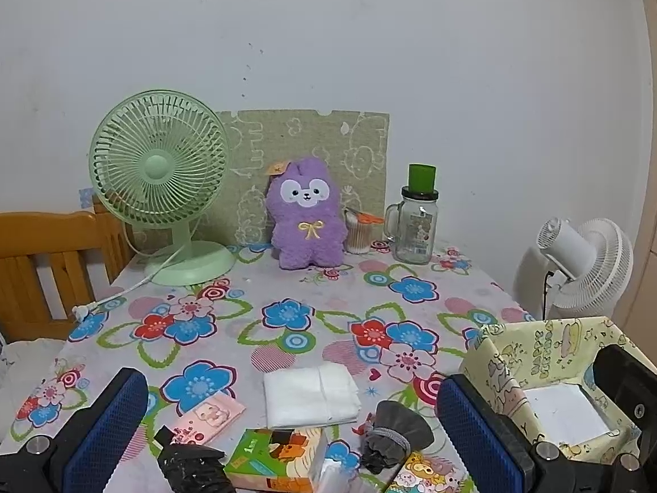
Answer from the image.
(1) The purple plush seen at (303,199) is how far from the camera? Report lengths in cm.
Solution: 62.3 cm.
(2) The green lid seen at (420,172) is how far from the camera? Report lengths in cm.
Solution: 58.5 cm.
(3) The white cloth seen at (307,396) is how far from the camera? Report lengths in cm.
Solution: 32.0 cm.
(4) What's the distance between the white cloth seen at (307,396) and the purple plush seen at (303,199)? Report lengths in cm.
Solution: 39.3 cm.
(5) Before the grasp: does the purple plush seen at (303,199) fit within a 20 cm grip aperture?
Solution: Yes.
